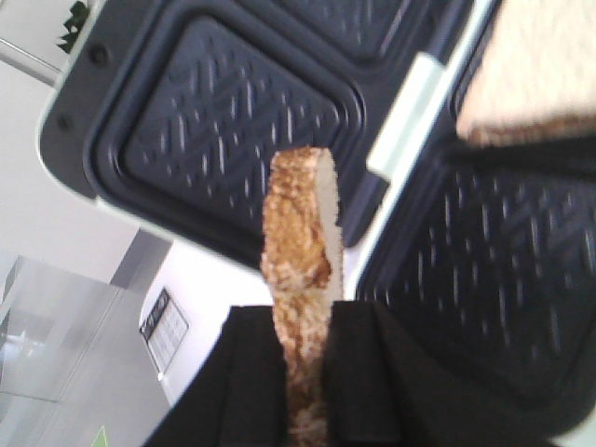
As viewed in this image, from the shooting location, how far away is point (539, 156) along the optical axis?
8.65 inches

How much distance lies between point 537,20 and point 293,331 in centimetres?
21.2

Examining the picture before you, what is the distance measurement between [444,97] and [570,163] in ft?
0.312

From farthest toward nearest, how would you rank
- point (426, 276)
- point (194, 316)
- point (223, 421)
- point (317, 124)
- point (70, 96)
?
point (194, 316) > point (317, 124) > point (426, 276) > point (70, 96) > point (223, 421)

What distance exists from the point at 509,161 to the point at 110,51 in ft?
0.667

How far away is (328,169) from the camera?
0.132m

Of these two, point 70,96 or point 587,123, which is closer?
point 587,123

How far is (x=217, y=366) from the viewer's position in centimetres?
10.1

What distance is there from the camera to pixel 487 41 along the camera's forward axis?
274 millimetres

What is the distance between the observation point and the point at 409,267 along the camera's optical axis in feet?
0.835

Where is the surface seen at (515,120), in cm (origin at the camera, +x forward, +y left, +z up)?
(21.7, -10.3, 4.3)

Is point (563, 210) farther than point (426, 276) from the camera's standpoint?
No

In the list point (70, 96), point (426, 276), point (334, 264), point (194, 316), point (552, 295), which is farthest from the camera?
point (194, 316)

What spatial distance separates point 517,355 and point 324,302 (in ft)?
0.409

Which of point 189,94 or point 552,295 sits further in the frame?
point 189,94

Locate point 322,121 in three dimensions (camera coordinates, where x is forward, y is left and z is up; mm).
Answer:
(274, -16, 55)

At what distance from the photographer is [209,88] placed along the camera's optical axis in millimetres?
249

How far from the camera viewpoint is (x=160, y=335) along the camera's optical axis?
58.5 cm

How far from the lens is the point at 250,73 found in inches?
10.08

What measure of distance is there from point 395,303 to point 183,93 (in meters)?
0.160

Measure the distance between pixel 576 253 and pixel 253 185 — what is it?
161 millimetres

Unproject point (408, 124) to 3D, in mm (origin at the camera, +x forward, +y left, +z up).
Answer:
(284, -70, 55)

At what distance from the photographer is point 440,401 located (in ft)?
0.277
